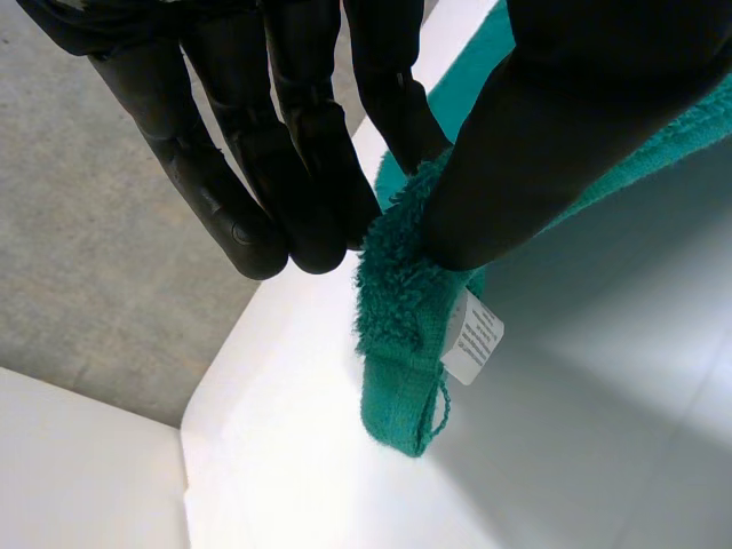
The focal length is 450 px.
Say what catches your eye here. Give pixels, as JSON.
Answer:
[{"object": "towel", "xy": [400, 332]}, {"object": "white label", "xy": [471, 339]}]

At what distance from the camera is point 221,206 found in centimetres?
12.4
